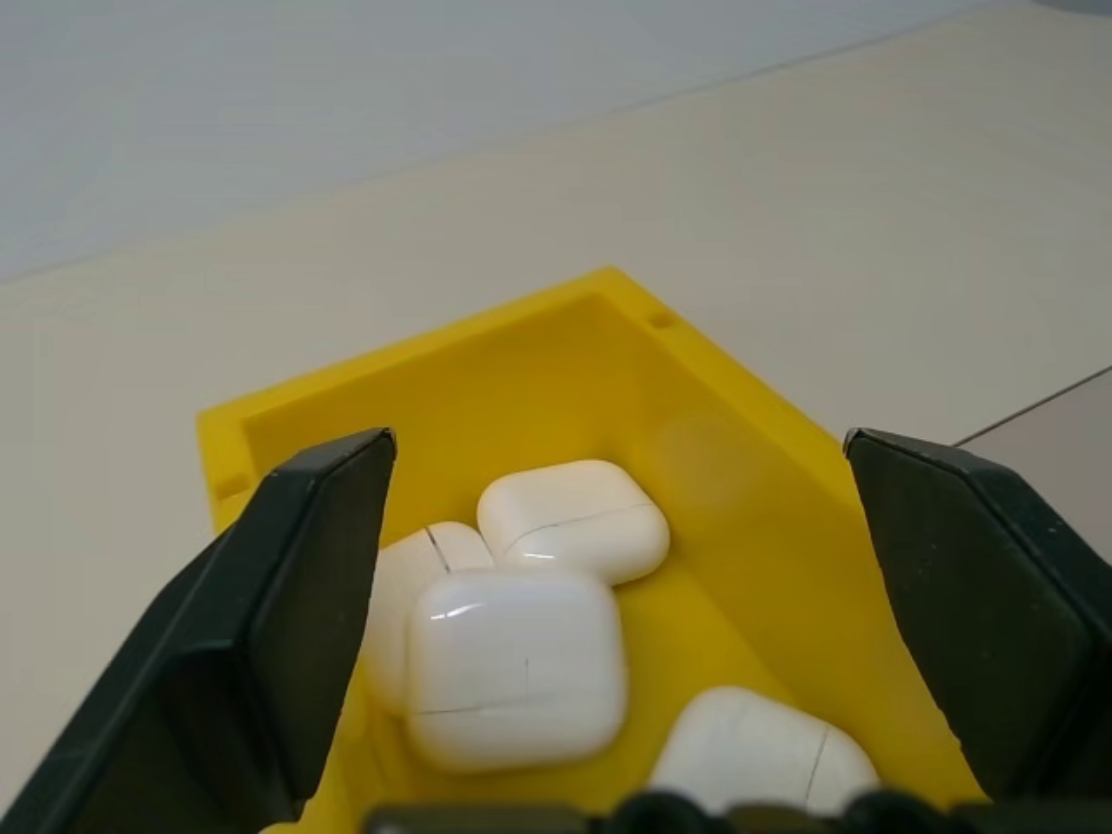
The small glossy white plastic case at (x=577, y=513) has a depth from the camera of 19.4 cm.
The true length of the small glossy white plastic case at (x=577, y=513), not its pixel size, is 5.5 cm.
